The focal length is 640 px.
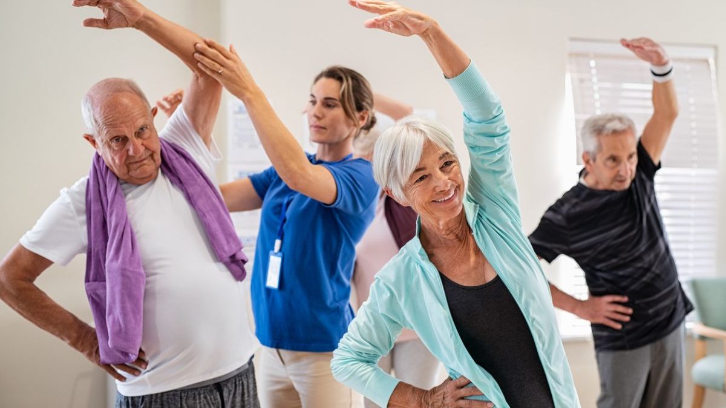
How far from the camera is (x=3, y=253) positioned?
10.6 ft

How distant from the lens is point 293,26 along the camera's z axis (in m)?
3.62

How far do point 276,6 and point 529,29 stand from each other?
1.59 metres

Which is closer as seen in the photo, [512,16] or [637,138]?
[637,138]

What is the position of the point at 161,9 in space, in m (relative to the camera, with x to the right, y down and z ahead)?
(-1.11, -1.07, 3.53)

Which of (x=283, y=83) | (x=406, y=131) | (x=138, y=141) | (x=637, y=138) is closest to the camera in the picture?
(x=406, y=131)

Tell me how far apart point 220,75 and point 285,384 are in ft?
3.37

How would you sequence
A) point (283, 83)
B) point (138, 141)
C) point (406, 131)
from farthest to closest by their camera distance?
point (283, 83), point (138, 141), point (406, 131)

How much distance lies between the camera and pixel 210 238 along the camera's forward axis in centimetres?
183

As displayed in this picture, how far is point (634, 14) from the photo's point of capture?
4.19 metres

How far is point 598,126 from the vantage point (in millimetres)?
2771

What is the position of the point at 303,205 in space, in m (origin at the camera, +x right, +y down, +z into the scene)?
(-0.20, 0.00, 2.09)

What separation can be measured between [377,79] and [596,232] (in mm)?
1616

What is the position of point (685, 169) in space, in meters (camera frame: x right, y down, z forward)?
(2.19, -0.23, 4.34)

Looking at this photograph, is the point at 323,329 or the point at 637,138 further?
the point at 637,138

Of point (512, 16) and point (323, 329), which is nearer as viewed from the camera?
point (323, 329)

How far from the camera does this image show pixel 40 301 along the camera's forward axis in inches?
71.4

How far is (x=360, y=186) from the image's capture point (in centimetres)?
211

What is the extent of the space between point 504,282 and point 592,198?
152 centimetres

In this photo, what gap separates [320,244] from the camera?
6.83ft

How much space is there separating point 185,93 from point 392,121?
6.15ft

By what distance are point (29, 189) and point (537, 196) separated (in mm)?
2914

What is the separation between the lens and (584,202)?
9.15ft
